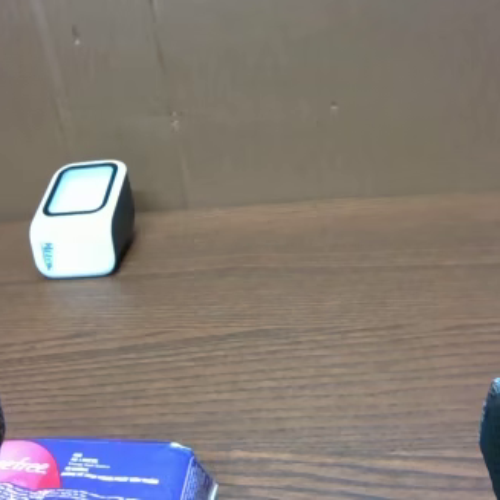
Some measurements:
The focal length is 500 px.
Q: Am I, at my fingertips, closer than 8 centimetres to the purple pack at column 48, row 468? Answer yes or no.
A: no
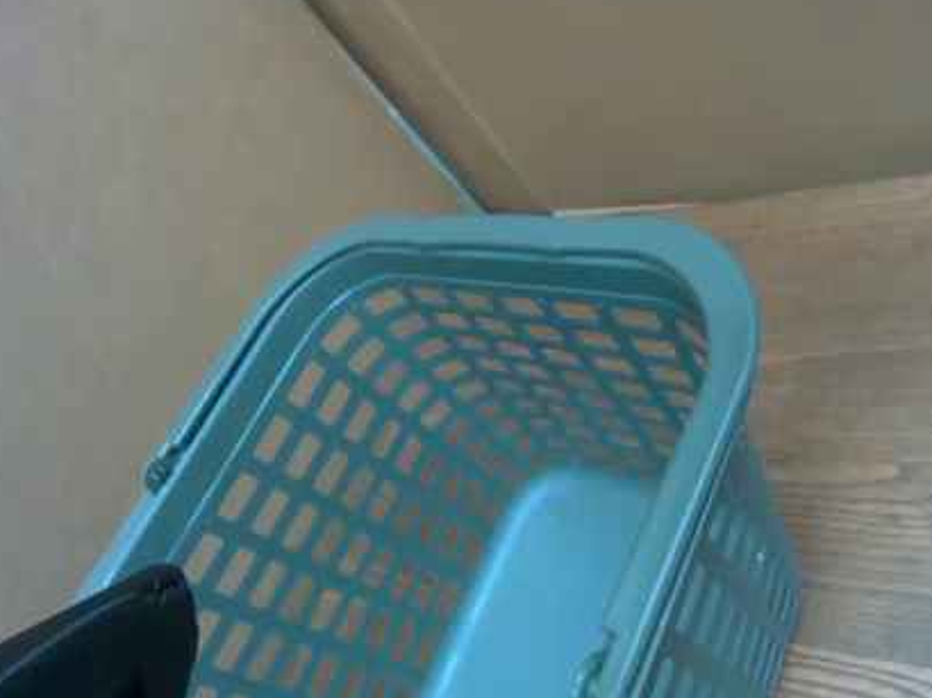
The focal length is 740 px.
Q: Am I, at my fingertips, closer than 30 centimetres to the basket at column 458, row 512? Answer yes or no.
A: no
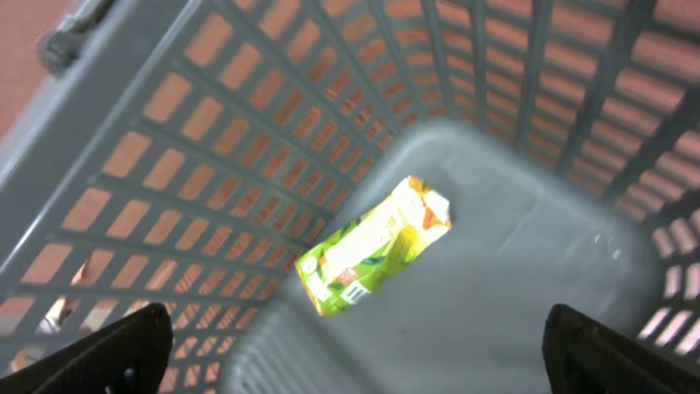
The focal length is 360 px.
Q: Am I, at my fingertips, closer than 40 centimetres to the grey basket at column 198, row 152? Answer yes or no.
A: yes
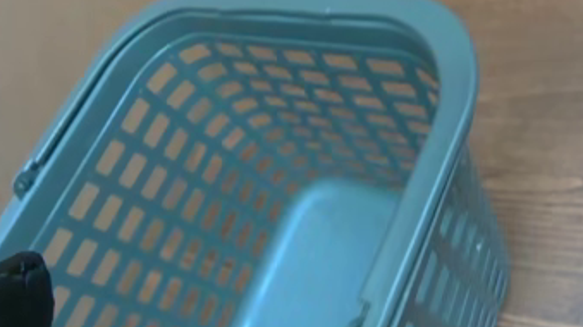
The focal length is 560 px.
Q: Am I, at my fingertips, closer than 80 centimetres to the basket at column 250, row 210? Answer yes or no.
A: yes
